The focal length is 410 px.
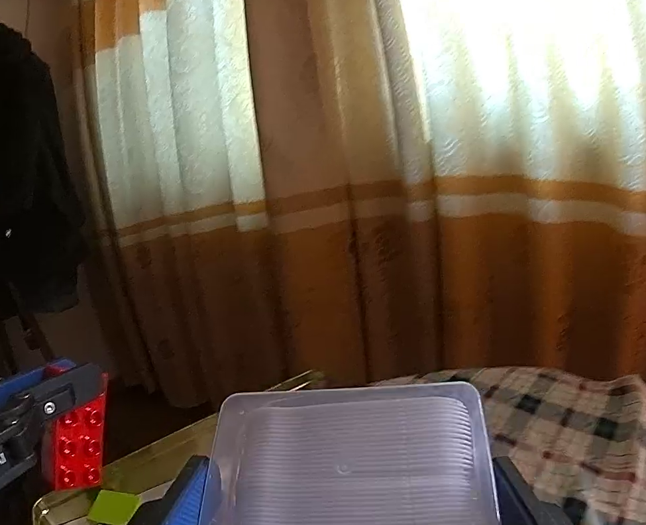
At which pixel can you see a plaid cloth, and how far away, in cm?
[642, 493], 19.7 cm

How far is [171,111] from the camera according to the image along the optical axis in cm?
101.1

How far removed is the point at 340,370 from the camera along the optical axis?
2.680 feet

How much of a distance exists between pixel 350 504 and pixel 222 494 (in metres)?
0.036

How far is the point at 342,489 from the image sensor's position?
0.304 ft

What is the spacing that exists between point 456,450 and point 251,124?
0.861 metres

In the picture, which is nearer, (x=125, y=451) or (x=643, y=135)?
(x=643, y=135)

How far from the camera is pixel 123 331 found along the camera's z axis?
59.53 inches

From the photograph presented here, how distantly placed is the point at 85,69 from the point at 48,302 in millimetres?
865

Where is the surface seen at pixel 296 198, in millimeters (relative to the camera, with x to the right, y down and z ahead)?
(-48, -116, 730)

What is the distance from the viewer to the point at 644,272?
456mm

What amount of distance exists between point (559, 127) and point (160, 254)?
1134 mm

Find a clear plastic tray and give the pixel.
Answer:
(354, 483)

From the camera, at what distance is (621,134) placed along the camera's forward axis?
444mm

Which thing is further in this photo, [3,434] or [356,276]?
[356,276]

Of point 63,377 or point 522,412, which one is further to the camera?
point 522,412

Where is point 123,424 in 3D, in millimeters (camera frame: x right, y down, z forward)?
(-808, 599, 1388)

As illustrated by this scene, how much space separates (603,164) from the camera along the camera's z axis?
0.494 meters

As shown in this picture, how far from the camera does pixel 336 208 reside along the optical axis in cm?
75.3
